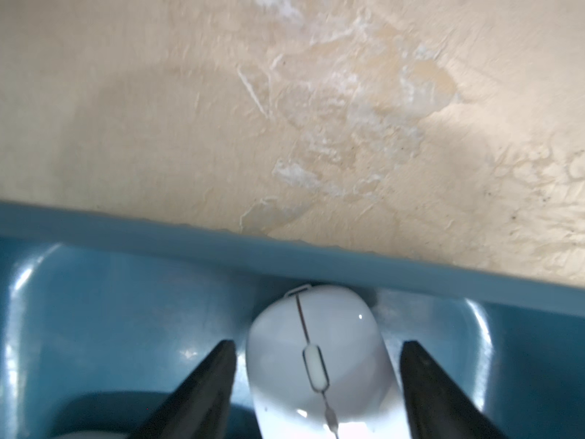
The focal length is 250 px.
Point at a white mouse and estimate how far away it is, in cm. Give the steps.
Location: (323, 385)
Opposite edges: (250, 386), (388, 356)
Apparent span = sqrt((388 - 250)**2 + (386 - 356)**2) = 141 px
Real span ~ 5.2 cm
Depth = focal length * real span / apparent span = 250 * 5.2 / 141 = 9.2 cm
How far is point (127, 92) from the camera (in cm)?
9.5
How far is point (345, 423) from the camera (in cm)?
8.3
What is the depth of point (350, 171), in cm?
10.4
